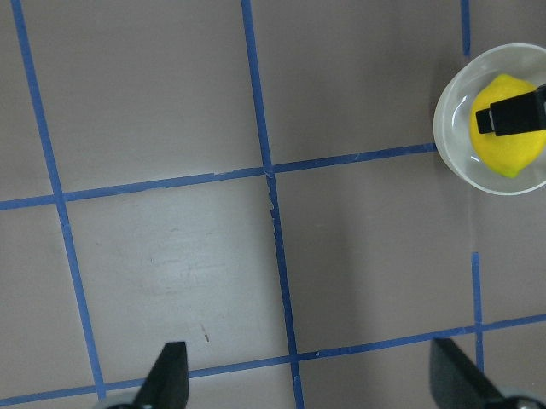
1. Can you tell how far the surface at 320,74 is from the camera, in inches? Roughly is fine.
About 17 inches.
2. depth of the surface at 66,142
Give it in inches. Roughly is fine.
About 17 inches.
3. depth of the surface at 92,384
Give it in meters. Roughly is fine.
About 0.48 meters.
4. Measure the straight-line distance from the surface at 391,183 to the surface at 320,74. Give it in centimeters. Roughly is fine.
About 15 centimeters.
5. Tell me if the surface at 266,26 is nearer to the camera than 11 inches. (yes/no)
No.
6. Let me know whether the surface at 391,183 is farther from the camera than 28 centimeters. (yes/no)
Yes.
